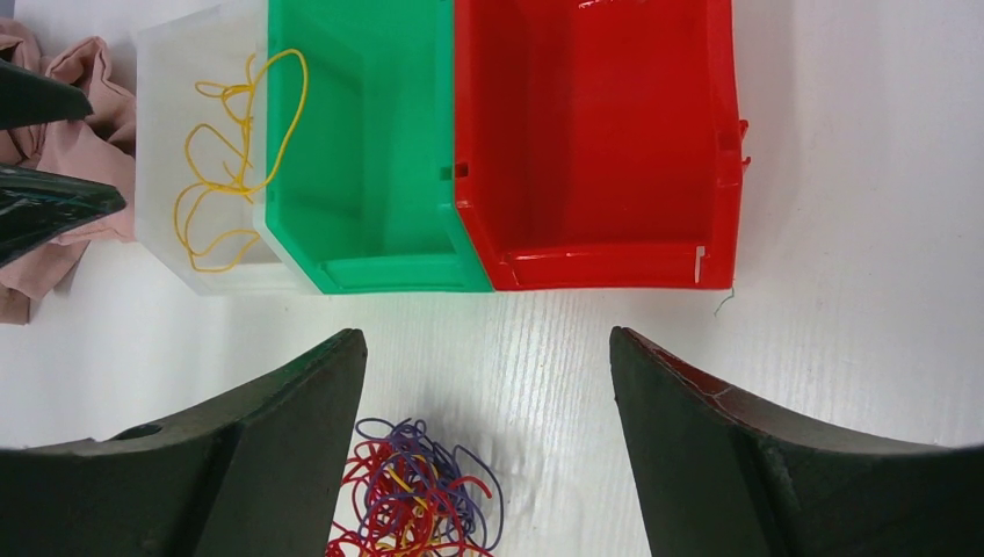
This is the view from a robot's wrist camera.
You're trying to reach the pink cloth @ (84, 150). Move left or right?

left

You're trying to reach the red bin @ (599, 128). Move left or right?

right

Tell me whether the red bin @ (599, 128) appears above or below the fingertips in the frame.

above

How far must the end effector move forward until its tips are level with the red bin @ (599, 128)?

16.7 centimeters

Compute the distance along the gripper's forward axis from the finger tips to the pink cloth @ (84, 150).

26.0 centimeters

